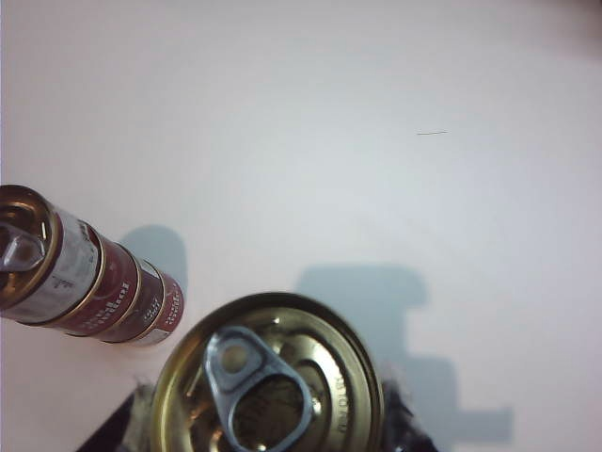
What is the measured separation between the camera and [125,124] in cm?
36.3

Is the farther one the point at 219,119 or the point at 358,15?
the point at 358,15

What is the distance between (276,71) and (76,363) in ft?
0.898

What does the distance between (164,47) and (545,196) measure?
34.1 centimetres

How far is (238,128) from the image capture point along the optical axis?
13.89 inches

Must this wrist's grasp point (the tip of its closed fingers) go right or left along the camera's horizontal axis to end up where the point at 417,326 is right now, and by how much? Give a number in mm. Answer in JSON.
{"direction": "right", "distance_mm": 83}

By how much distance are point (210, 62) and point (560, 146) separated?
11.55 inches

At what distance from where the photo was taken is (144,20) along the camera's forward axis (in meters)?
0.402

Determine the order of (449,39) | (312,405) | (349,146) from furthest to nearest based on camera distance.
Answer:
(449,39)
(349,146)
(312,405)

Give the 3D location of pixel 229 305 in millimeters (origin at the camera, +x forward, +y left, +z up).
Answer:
(107, 19, -20)

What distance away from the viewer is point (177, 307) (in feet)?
0.947

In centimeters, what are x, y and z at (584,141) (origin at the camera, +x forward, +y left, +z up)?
(32.3, -20.9, 6.2)

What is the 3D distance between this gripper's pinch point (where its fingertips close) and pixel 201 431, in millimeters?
16

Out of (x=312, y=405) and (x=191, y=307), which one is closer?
(x=312, y=405)

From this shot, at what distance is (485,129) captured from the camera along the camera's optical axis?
333mm

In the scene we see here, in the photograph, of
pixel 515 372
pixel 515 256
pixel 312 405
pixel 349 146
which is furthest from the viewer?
pixel 349 146

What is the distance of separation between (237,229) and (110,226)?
100 millimetres

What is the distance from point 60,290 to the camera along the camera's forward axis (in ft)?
0.581

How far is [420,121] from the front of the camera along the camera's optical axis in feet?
1.117

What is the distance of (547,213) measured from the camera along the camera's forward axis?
306mm

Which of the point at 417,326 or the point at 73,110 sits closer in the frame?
the point at 417,326

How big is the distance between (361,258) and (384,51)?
18.5 centimetres

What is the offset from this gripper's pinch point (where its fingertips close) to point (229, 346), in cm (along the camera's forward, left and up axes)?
(0.3, 0.9, 0.9)

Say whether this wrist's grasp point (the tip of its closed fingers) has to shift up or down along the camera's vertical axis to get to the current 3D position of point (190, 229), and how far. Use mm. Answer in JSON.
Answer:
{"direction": "up", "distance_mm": 34}

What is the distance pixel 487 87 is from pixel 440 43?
57 mm

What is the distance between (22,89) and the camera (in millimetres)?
386

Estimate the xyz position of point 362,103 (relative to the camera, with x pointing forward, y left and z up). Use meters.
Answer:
(0.351, -0.046, 0.100)
